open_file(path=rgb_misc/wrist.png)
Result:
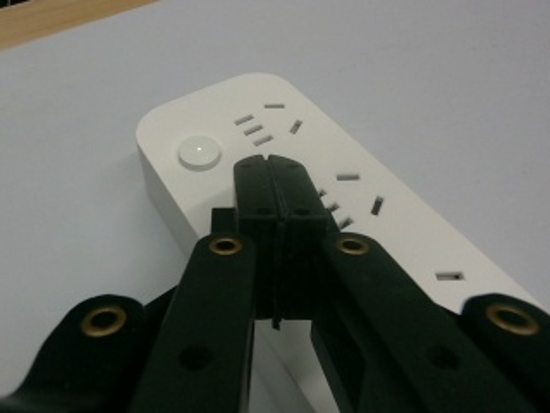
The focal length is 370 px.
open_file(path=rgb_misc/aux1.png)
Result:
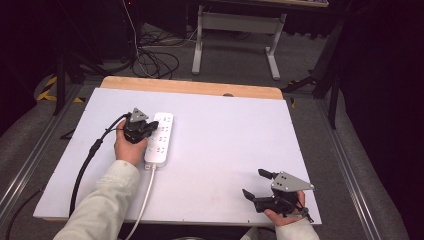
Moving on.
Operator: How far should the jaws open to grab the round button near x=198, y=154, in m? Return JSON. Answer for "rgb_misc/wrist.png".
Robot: {"result_m": 0.014}
